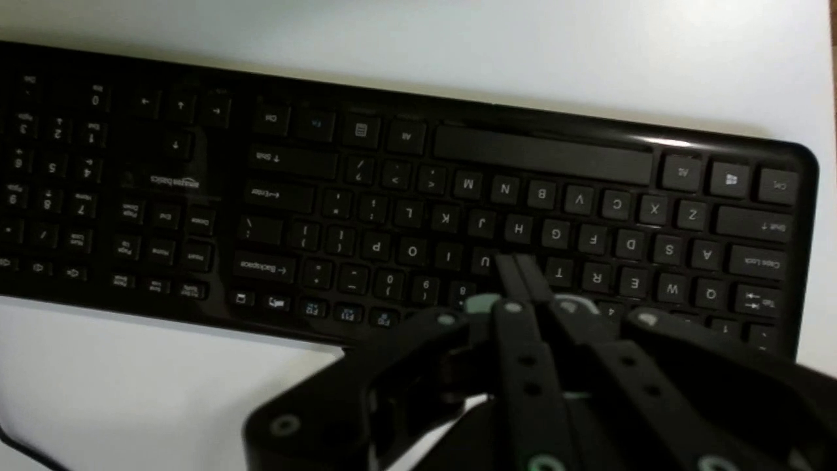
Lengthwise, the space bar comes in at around 10.9 centimetres.
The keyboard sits 25.3 centimetres from the camera.
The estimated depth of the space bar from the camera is 24.4 centimetres.
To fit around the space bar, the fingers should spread 1.7 centimetres.
